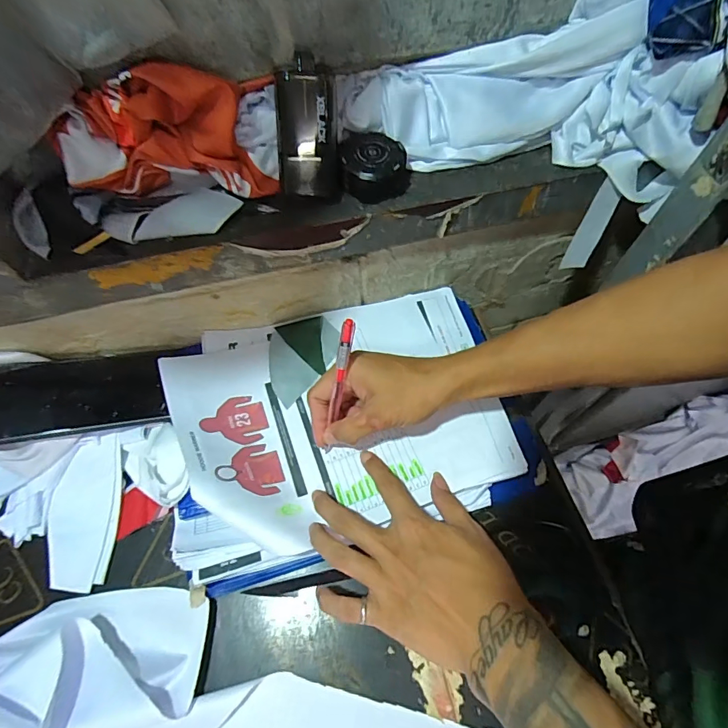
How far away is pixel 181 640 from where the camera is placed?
369mm

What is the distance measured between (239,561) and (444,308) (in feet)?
1.07

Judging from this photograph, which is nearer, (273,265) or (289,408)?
(273,265)

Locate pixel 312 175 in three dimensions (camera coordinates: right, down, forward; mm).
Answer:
(-42, -157, 360)

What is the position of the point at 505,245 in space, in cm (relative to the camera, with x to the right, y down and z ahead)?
(15.3, -12.8, 47.0)

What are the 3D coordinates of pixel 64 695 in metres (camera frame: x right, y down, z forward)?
(-0.222, 0.246, 0.322)

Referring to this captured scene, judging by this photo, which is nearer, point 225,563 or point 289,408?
point 225,563

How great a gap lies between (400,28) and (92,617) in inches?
21.48

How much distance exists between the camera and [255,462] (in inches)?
15.67

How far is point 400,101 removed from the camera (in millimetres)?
366

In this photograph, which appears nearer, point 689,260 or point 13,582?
point 689,260

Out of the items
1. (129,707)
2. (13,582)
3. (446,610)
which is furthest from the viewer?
(13,582)

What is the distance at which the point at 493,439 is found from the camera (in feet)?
1.37

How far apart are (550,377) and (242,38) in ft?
1.12

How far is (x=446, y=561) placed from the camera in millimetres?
307

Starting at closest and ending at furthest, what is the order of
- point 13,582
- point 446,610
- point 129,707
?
1. point 446,610
2. point 129,707
3. point 13,582

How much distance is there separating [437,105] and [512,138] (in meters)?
0.07

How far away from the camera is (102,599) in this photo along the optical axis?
1.248ft

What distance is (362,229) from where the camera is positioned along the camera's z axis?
0.38 meters

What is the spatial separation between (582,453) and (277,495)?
1004 mm

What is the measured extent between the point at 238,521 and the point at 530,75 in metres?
0.45

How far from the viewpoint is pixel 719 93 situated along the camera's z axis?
32.8 cm

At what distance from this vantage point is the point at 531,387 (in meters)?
0.35
